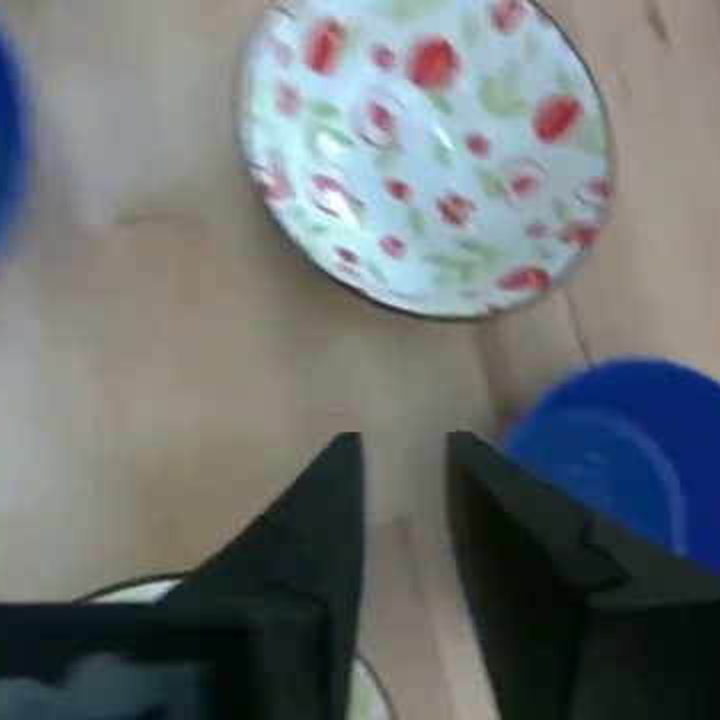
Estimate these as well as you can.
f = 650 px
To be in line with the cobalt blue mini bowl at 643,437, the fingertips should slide ten centimetres right.
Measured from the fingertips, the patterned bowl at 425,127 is seventeen centimetres away.
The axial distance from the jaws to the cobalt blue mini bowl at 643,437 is thirteen centimetres.
